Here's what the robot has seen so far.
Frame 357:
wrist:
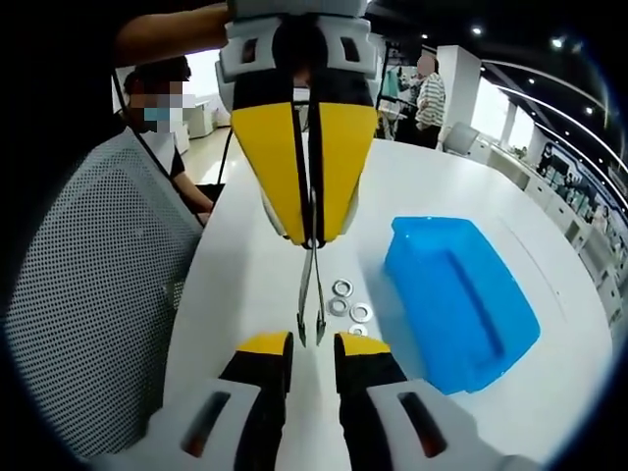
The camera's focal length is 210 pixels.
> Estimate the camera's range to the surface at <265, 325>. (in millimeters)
Depth: 155 mm.
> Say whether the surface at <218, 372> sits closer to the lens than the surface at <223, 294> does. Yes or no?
yes
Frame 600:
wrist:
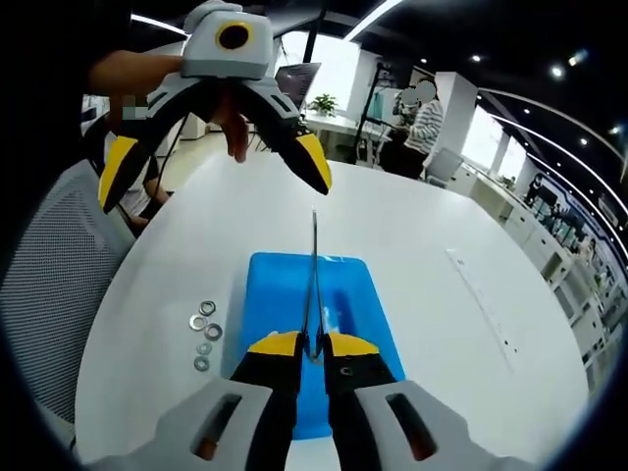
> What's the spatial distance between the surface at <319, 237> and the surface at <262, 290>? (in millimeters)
That's roughly 140 mm.
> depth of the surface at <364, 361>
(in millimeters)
74 mm.
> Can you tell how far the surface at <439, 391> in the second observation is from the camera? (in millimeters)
153 mm from the camera.
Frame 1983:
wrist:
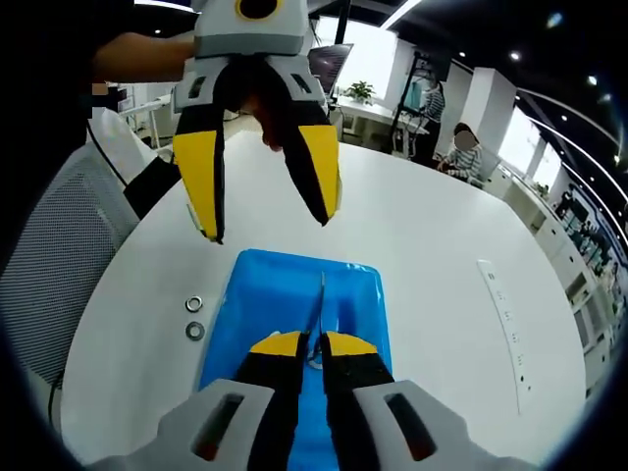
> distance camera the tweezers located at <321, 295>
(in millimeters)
Roughly 200 mm.
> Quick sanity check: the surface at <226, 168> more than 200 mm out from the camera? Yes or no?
yes
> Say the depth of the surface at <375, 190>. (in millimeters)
Looks like 402 mm.
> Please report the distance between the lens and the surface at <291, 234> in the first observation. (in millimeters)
Roughly 61 mm from the viewpoint.
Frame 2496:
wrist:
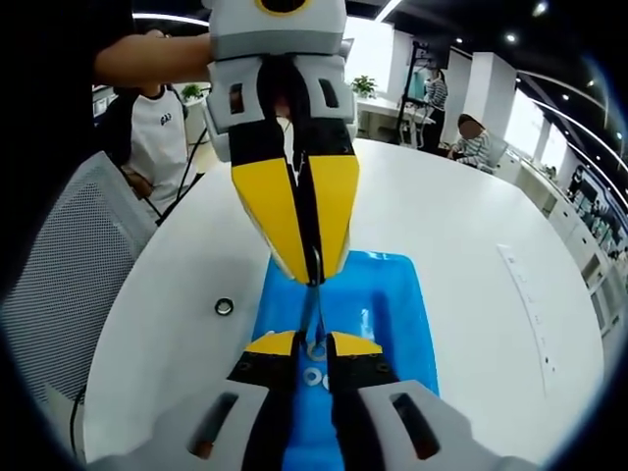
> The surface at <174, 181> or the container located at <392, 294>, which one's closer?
The container located at <392, 294>, I think.
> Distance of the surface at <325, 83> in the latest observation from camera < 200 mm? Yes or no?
yes
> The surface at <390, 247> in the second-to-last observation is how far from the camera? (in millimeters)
The surface at <390, 247> in the second-to-last observation sits about 284 mm away.
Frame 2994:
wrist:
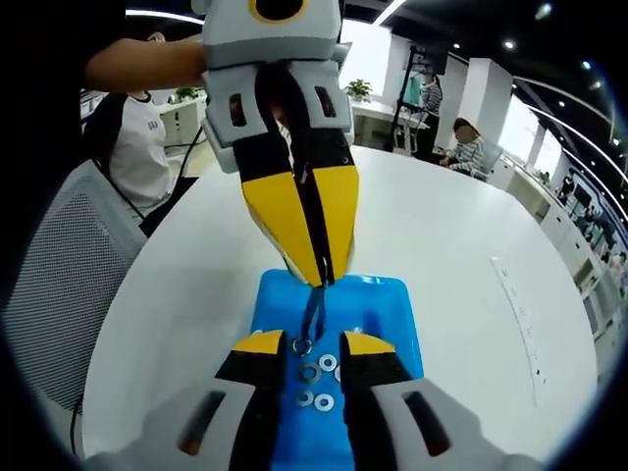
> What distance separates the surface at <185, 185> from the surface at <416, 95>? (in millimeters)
Estimated: 1728 mm.
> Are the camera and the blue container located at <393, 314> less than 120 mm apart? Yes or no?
no
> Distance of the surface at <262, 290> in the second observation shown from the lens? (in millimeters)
Depth: 220 mm.
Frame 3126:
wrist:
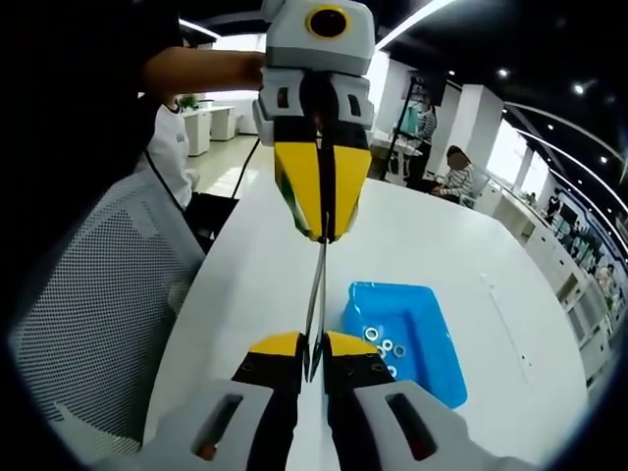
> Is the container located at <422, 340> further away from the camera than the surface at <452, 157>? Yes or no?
no
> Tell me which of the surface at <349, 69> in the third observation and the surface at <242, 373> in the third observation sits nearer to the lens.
It looks like the surface at <242, 373> in the third observation is nearer.
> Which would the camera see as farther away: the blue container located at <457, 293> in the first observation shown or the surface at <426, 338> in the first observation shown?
That's the blue container located at <457, 293> in the first observation shown.
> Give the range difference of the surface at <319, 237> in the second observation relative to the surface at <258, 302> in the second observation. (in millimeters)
115 mm.
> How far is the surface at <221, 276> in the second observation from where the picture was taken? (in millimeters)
It's roughly 231 mm from the lens.
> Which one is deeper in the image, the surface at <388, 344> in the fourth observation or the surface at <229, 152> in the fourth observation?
The surface at <388, 344> in the fourth observation is the farther one.
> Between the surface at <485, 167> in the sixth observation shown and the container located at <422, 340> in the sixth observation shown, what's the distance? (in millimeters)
I'd say 4774 mm.
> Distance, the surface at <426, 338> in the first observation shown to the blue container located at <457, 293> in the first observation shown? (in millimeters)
It comes to 87 mm.
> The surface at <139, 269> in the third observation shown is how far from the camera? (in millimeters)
It's about 181 mm away.
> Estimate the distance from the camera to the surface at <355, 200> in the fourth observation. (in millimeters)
About 327 mm from the camera.
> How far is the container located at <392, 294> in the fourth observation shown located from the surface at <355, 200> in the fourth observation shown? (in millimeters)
Approximately 185 mm.
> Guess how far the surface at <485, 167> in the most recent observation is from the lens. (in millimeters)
3090 mm, roughly.
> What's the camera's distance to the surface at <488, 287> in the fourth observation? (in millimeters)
Looks like 212 mm.
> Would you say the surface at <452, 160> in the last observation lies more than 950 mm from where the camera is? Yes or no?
yes
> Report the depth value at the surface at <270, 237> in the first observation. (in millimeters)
233 mm or so.
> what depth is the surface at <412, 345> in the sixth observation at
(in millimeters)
The camera is 227 mm from the surface at <412, 345> in the sixth observation.
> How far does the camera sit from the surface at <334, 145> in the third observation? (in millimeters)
The surface at <334, 145> in the third observation sits about 94 mm away.
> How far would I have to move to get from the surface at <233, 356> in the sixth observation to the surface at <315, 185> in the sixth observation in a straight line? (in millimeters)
Looks like 199 mm.
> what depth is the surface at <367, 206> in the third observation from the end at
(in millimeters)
317 mm or so.
